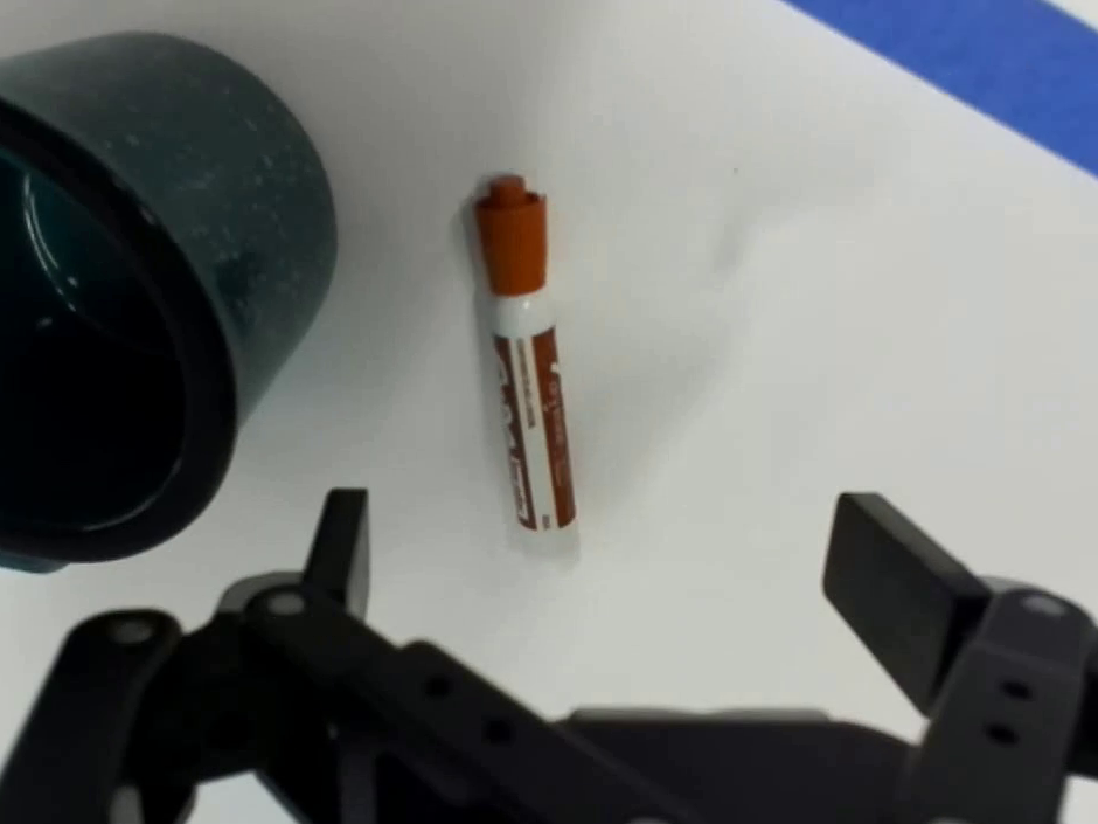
Could you tell me whether the marker @ column 511, row 208 would fit into a gap 3 cm wide?
Options: Yes | No

Yes

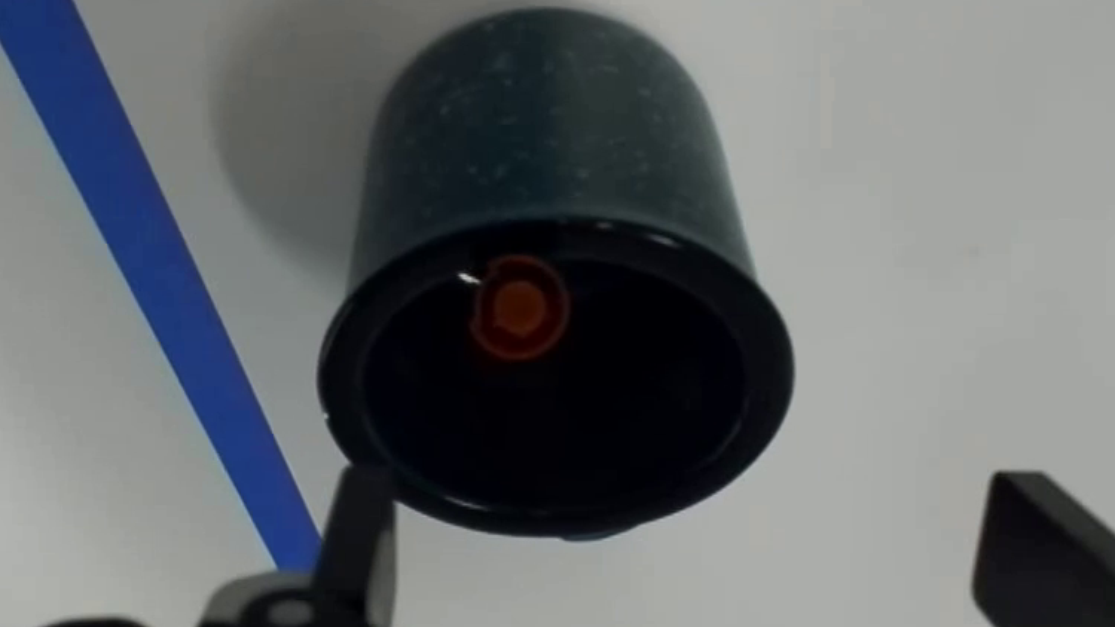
Could you tell me whether the speckled dark teal cup @ column 546, row 168 would fit into a gap 6 cm wide?
Options: Yes | No

No

